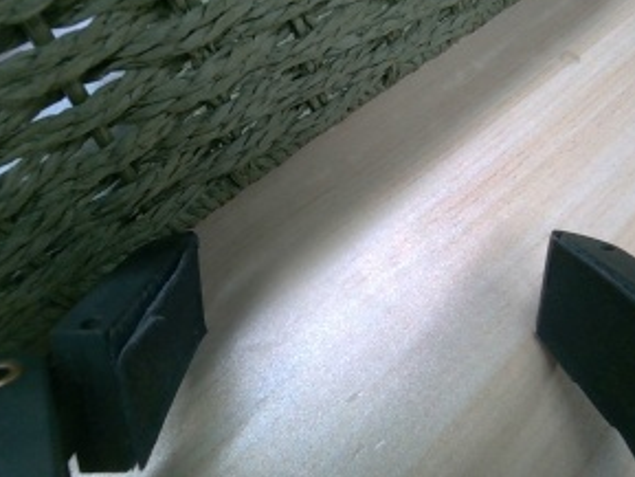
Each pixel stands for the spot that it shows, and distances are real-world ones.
the point at [45, 271] distance from the point at [407, 434] ... 0.077 m.
which farther the point at [260, 313] vs the point at [67, 394] ... The point at [260, 313].
viewer distance to the point at [374, 185] ... 0.122 m.
